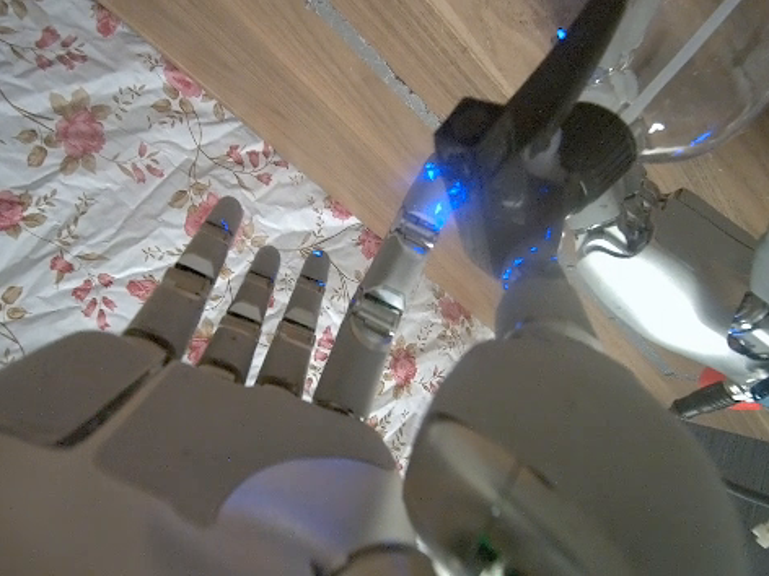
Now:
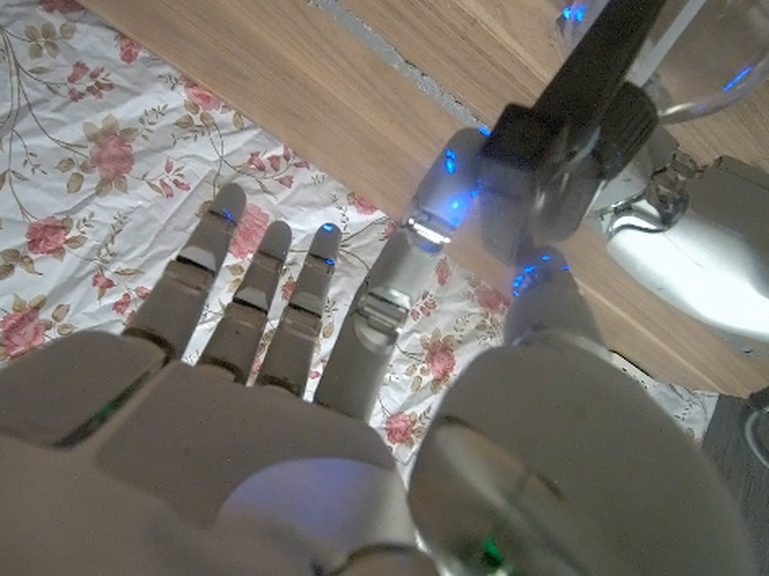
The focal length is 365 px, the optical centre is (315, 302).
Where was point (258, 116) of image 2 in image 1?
[239, 109]
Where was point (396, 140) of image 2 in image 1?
[378, 151]
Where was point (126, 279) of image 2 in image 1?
[88, 264]
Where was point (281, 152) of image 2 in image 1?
[260, 148]
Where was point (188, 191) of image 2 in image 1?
[161, 177]
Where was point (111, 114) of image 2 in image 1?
[82, 88]
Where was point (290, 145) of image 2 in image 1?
[271, 143]
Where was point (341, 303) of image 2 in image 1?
hidden
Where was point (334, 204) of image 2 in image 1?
[311, 206]
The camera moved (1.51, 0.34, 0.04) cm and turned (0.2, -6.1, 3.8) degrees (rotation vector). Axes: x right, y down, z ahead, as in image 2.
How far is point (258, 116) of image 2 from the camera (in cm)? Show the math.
In image 1: (239, 109)
Lens distortion: small, but non-square pixels can throw off triangulation
Estimated depth ≈ 51.3 cm
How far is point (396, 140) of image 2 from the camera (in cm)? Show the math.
In image 1: (378, 151)
Lens distortion: small, but non-square pixels can throw off triangulation
Estimated depth ≈ 42.3 cm
